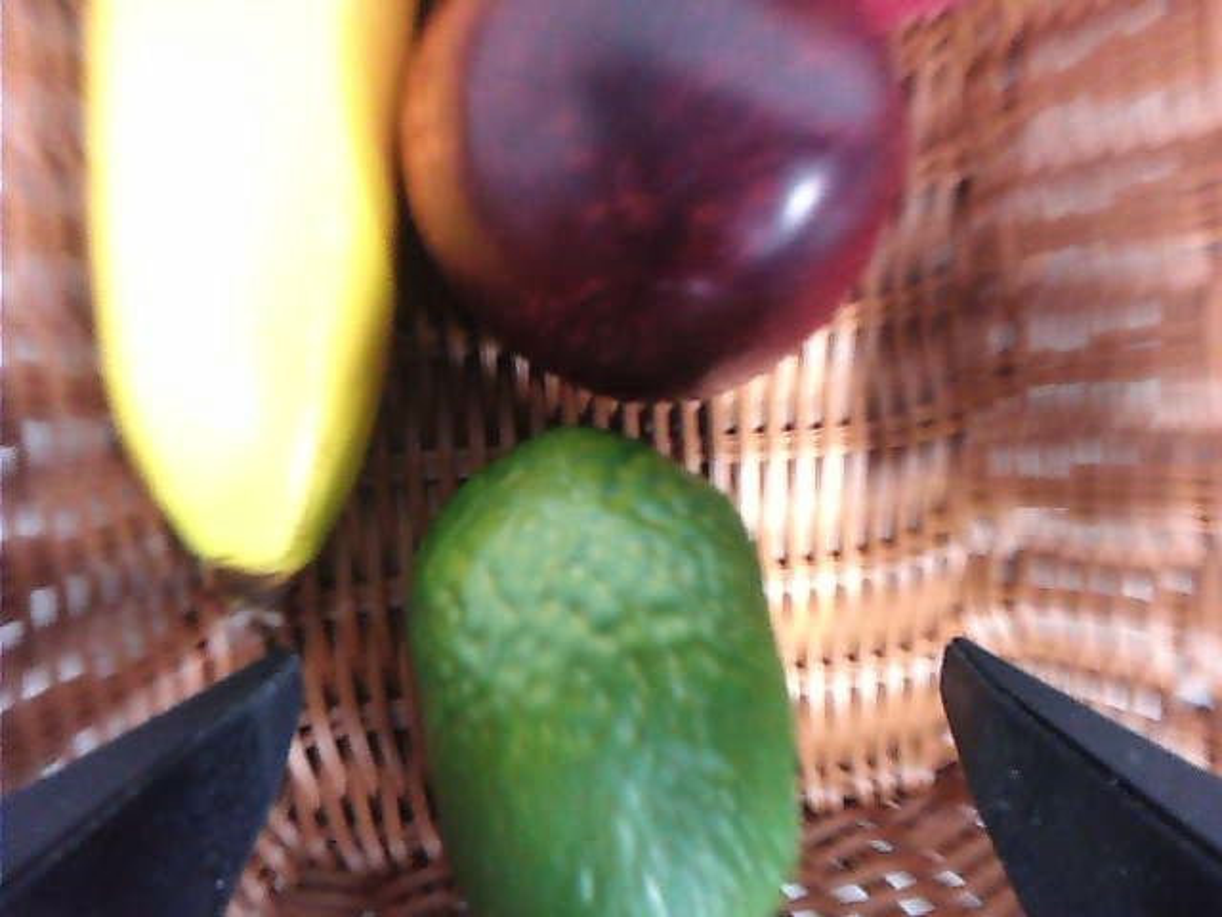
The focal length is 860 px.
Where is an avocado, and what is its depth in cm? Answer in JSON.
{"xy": [600, 671], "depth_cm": 10.3}
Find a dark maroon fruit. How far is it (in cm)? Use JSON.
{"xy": [652, 172], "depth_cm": 9.5}
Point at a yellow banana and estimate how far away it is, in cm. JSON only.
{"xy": [230, 268], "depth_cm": 11.1}
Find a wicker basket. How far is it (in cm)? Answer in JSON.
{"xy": [1070, 381], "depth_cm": 14.1}
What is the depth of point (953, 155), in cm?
15.3
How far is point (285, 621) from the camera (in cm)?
15.9
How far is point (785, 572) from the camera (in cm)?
16.6
